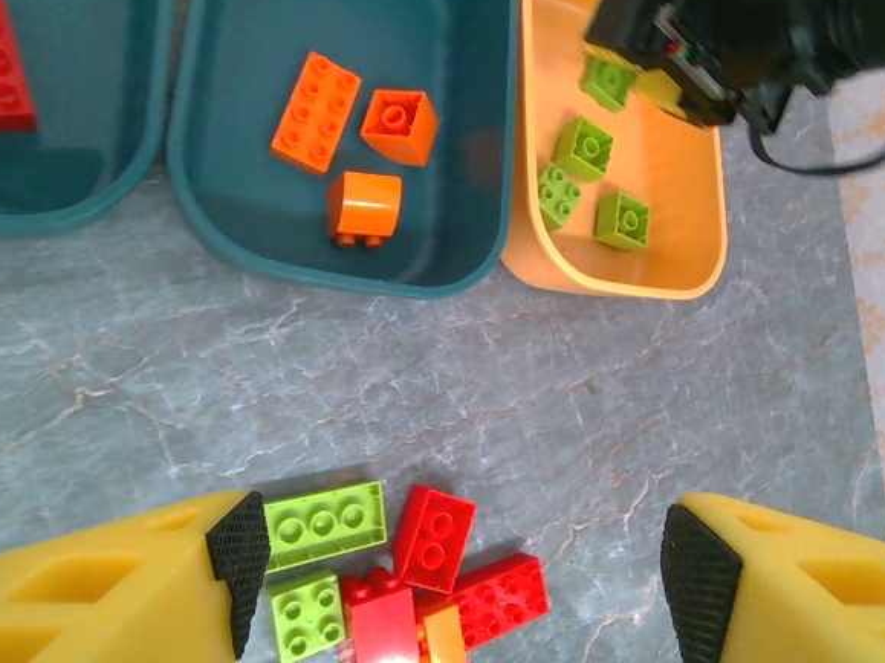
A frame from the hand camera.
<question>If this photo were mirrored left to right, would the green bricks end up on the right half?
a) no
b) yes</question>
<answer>a)</answer>
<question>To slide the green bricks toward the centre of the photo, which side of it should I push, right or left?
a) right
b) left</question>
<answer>a)</answer>
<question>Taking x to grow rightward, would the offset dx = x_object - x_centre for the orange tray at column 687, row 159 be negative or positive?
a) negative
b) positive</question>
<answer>b)</answer>
